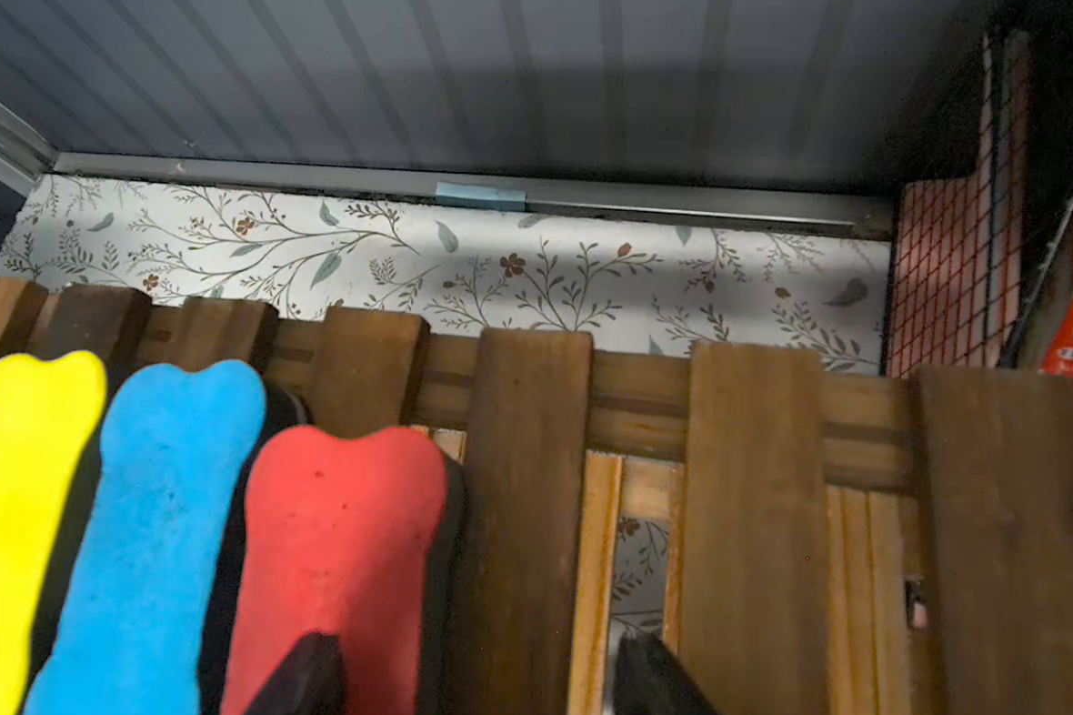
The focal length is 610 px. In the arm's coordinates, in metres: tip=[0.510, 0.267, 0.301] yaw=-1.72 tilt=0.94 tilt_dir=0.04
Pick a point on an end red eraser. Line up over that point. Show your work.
End red eraser: at (337, 528)
Going straight down, the gripper lands at: (506, 663)
Gap right in the picture ≈ -0.025 m
Gap up in the picture ≈ 0.019 m
Picture right, in the arm's axes = (cos(yaw), sin(yaw)) = (cos(-1.72), sin(-1.72)) = (-0.149, -0.989)
Picture up, in the arm's axes = (-sin(yaw), cos(yaw)) = (0.989, -0.149)
Move = gap right · picture right + gap up · picture up = -0.025 · (-0.149, -0.989) + 0.019 · (0.989, -0.149) = (0.023, 0.022) m
Target = tip + move = (0.510, 0.267) + (0.023, 0.022) = (0.533, 0.289) m
Distance to move = √(0.023² + 0.022²) = 0.032 m
Already lined up (within 0.02 m)? 0.032 ≥ 0.02, so no
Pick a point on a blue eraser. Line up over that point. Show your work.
Blue eraser: at (150, 567)
Going straight down, the gripper lands at: (506, 663)
Gap right in the picture ≈ -0.062 m
Gap up in the picture ≈ 0.014 m
Picture right, in the arm's axes = (cos(yaw), sin(yaw)) = (cos(-1.72), sin(-1.72)) = (-0.149, -0.989)
Picture up, in the arm's axes = (-sin(yaw), cos(yaw)) = (0.989, -0.149)
Move = gap right · picture right + gap up · picture up = -0.062 · (-0.149, -0.989) + 0.014 · (0.989, -0.149) = (0.023, 0.059) m
Target = tip + move = (0.510, 0.267) + (0.023, 0.059) = (0.533, 0.326) m
Distance to move = √(0.023² + 0.059²) = 0.063 m
Already lined up (within 0.02 m)? 0.063 ≥ 0.02, so no
